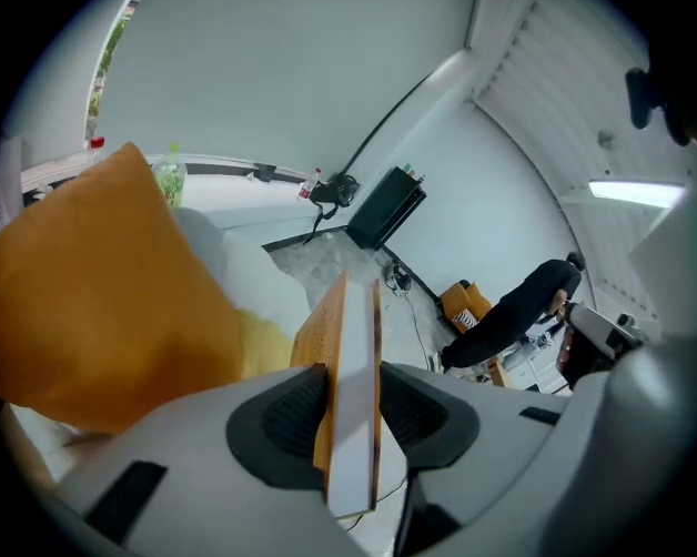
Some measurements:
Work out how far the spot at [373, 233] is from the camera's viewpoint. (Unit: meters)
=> roughly 2.05 meters
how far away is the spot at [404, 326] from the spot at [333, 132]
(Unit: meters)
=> roughly 1.71 meters
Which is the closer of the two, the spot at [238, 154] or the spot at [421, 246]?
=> the spot at [238, 154]
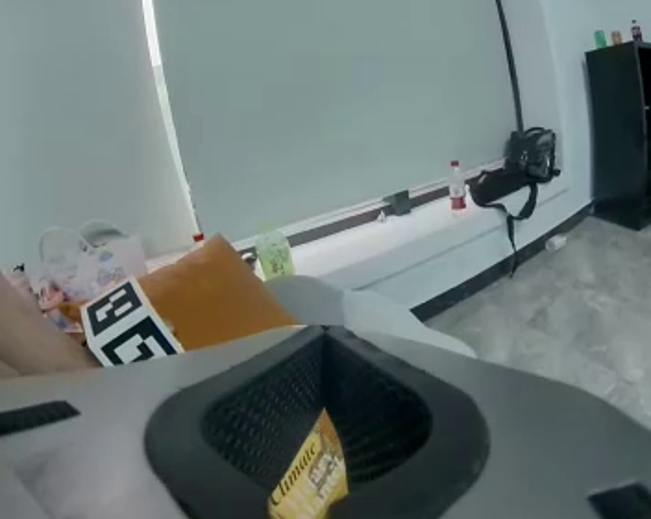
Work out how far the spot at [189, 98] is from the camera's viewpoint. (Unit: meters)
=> roughly 0.75 meters
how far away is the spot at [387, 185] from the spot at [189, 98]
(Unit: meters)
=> roughly 0.82 meters
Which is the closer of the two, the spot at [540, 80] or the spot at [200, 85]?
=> the spot at [200, 85]
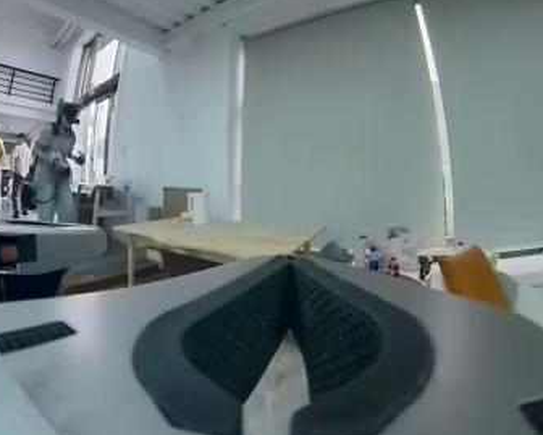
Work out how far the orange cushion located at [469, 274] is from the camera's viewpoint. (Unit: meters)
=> roughly 1.07 meters
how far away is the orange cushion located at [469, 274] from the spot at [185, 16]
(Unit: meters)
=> roughly 3.46 meters
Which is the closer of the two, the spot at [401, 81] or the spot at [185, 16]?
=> the spot at [401, 81]
